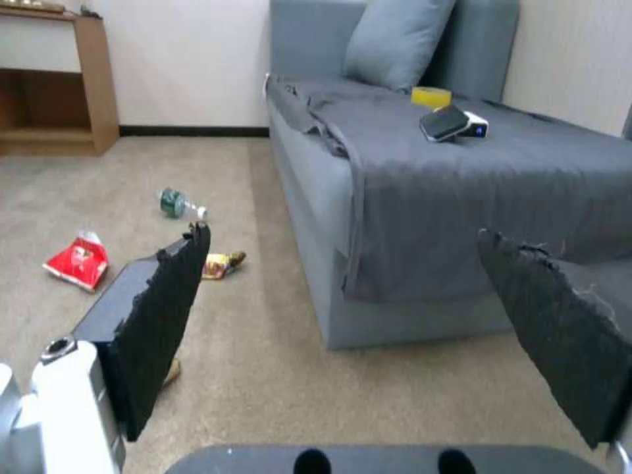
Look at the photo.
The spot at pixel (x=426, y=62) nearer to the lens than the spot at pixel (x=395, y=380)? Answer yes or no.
no
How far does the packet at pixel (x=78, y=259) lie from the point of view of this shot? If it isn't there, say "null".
Estimated at 29.9 inches.
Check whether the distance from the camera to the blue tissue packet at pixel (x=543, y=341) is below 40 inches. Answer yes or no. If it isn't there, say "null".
null
